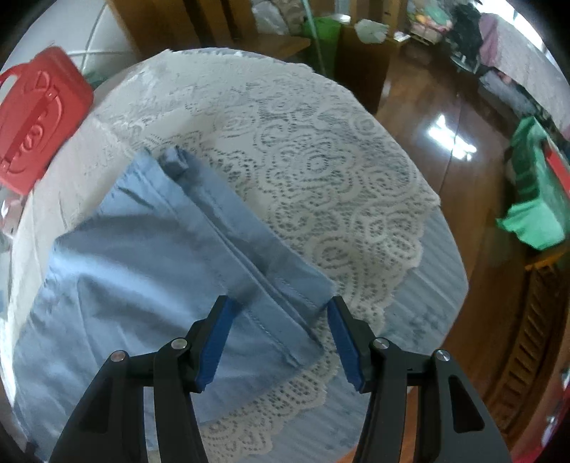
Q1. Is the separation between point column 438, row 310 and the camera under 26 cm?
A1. yes

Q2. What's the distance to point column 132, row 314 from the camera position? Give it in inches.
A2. roughly 5.2 in

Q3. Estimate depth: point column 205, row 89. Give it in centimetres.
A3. roughly 20.8 cm

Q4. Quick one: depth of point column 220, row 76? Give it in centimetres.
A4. roughly 21.5 cm

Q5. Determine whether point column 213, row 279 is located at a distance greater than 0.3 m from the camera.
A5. no

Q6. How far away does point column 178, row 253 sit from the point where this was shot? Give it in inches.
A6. roughly 5.7 in

